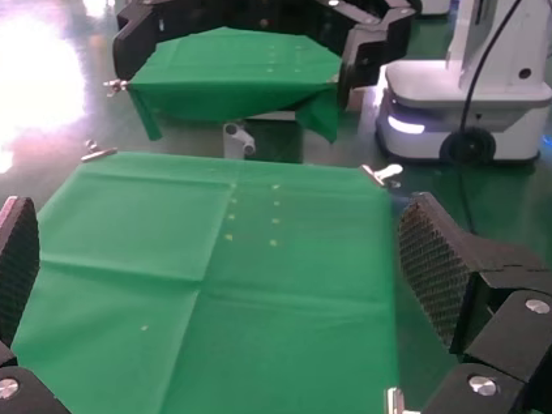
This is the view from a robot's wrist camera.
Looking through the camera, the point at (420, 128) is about 226 centimetres away.
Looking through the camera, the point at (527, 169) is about 236 centimetres away.
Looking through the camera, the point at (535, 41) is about 204 centimetres away.
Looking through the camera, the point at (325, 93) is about 150 centimetres away.
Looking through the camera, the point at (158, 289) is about 81 centimetres away.
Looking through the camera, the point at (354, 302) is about 83 centimetres away.
